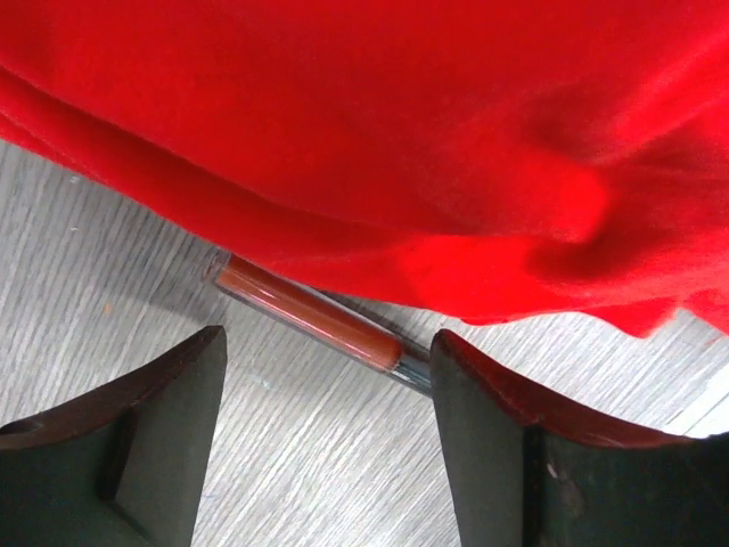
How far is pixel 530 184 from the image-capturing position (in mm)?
74

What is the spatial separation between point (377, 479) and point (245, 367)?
0.080 m

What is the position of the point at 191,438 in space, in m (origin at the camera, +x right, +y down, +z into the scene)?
(-0.040, 0.038, 0.112)

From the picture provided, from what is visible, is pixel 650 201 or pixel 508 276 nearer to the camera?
pixel 650 201

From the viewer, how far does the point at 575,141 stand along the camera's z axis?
0.215 ft

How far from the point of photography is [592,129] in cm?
6.2

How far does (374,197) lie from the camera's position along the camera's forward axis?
0.083m

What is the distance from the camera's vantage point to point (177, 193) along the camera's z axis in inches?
3.56

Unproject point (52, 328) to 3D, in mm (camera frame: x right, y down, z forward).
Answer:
(-91, 16, 138)

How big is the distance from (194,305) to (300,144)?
0.278ft

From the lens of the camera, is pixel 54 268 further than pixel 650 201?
Yes

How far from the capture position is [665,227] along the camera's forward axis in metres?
0.080

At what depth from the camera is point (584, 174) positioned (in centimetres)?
7.5

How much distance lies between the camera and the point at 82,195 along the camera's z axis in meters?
0.123

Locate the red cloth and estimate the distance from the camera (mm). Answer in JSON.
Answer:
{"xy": [404, 137], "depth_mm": 71}

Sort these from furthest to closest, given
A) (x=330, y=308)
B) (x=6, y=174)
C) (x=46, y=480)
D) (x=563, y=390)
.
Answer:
(x=563, y=390), (x=330, y=308), (x=6, y=174), (x=46, y=480)

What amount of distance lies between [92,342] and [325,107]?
113 millimetres

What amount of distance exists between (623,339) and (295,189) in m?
0.160

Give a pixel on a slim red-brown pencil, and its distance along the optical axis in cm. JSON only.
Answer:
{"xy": [313, 317], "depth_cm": 14.5}
